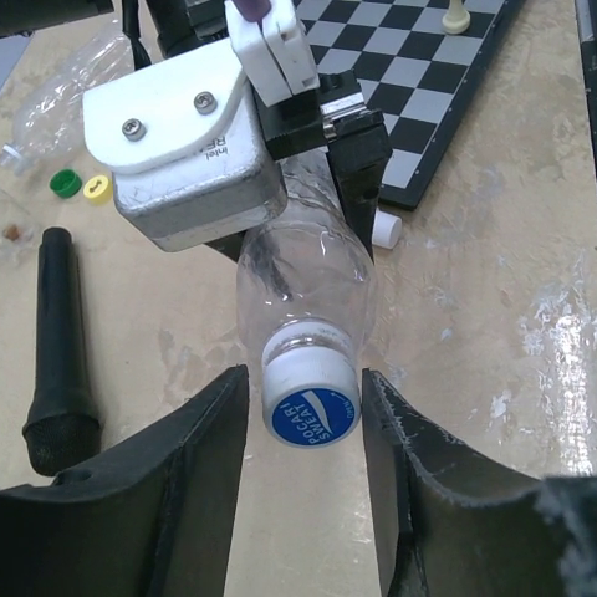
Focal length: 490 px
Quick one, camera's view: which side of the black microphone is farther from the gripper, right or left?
left
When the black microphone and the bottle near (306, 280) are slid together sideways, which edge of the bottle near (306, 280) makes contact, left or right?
left
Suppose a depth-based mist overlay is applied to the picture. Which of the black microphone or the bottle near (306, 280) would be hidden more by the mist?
the black microphone
